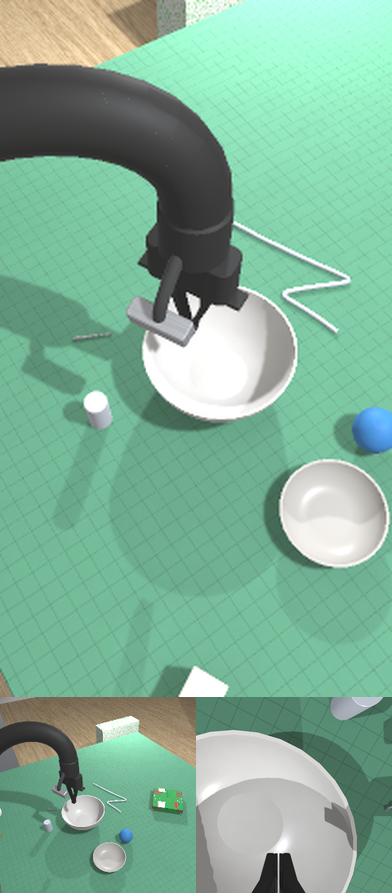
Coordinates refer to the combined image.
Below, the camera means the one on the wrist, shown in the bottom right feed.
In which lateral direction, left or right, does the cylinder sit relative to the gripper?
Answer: Right
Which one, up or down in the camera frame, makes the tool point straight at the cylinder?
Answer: Up
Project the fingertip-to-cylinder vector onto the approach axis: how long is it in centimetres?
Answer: 7.7 cm
